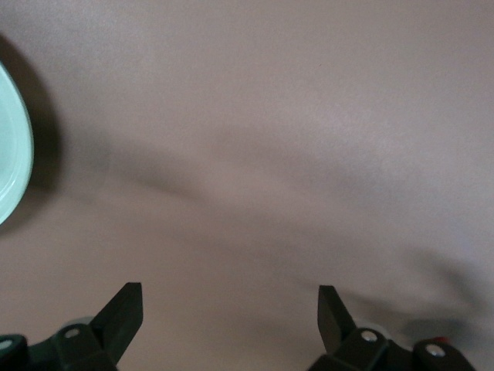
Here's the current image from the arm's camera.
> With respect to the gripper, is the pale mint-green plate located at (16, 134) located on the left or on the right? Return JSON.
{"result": "left"}
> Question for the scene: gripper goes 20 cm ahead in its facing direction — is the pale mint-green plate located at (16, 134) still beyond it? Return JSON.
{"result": false}
